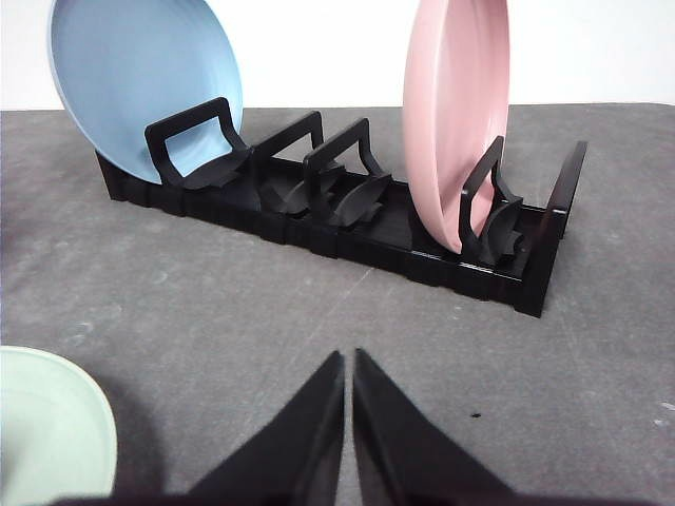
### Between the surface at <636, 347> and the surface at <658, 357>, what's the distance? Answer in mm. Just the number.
12

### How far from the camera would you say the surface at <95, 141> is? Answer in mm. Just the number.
390

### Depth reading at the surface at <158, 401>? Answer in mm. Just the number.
263

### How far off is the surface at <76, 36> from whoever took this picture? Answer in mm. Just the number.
380

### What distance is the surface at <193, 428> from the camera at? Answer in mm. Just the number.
248

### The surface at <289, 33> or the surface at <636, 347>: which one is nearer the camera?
surface at <636, 347>

